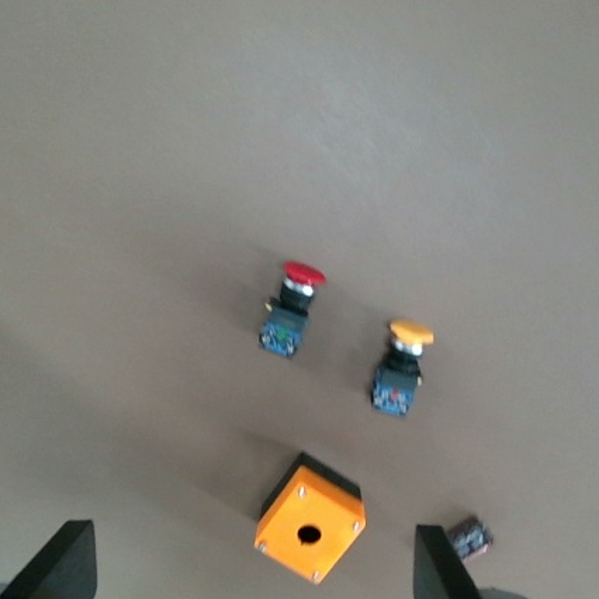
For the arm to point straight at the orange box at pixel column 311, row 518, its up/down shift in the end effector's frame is 5 inches down.
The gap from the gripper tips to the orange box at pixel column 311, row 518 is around 13 inches.
